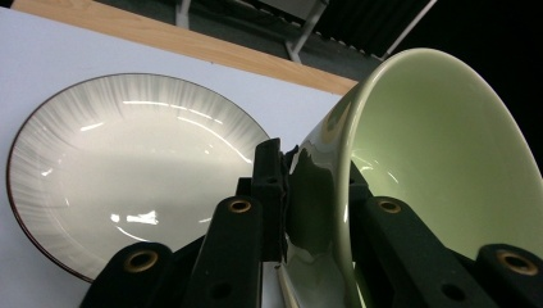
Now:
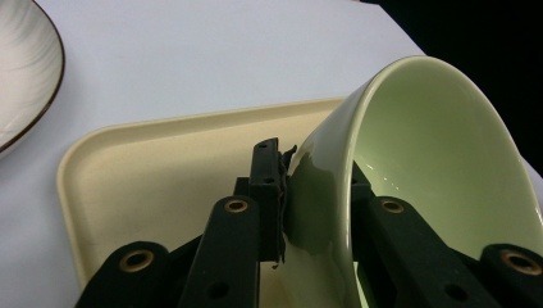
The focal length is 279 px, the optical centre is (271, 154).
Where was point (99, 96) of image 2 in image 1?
hidden
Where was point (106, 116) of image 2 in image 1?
hidden
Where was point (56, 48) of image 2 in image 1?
hidden
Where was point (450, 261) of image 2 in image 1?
on the gripper
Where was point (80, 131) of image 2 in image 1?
hidden
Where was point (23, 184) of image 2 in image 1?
hidden
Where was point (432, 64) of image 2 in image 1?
moved
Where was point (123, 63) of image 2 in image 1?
hidden
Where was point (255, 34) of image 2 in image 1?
hidden
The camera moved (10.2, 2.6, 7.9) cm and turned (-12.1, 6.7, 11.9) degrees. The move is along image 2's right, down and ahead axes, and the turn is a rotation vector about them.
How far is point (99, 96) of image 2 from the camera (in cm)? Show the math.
Same point in image 1: hidden, so can't triangulate
Estimated depth ≈ 18.9 cm
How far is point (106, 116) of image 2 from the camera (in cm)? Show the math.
Same point in image 1: hidden, so can't triangulate
Estimated depth ≈ 18.3 cm
